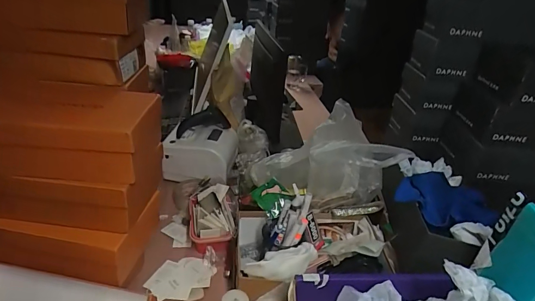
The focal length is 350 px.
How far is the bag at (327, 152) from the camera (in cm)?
78.3
